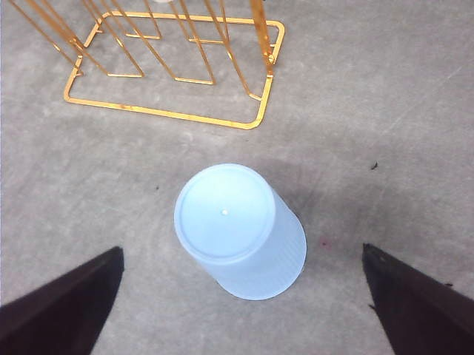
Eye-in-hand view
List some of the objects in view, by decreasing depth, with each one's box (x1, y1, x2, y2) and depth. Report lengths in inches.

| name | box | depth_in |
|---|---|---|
| gold wire rack | [8, 0, 284, 129] | 16.1 |
| light blue plastic cup | [174, 163, 307, 300] | 7.1 |

